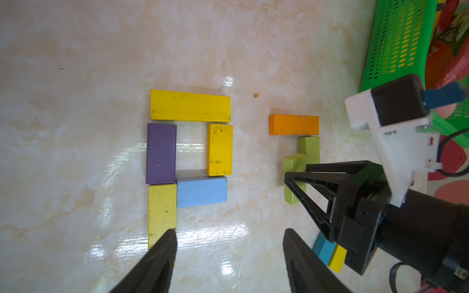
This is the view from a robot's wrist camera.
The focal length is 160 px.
How far laterally do the gripper fingers have to travel to be aligned with the long yellow block located at (189, 105) in mm?
The left-right offset of the long yellow block located at (189, 105) with respect to the end effector is 47 millimetres left.
Does the hand have to go higher or lower in its camera image to point at the long yellow block located at (189, 105)?
For the jaws to point directly at the long yellow block located at (189, 105), the camera frame direction is up.
What's the horizontal offset of the purple block located at (161, 153) from the tool tip in this view in mm?
Measured sideways from the fingers, the position of the purple block located at (161, 153) is 75 millimetres left.
The short yellow block located at (219, 149) right of the gripper? Yes or no?
No.
Check whether the light blue block located at (202, 191) lies right of the TCP. Yes or no?
No.
Tell me the distance from the viewpoint to the light blue block located at (202, 191). Use mm.
The camera sees the light blue block located at (202, 191) at a depth of 193 millimetres.
How far must the arm move sideways so the gripper is aligned with the yellow stem block located at (163, 208) in mm?
The lateral offset of the yellow stem block located at (163, 208) from the gripper fingertips is 75 millimetres left.
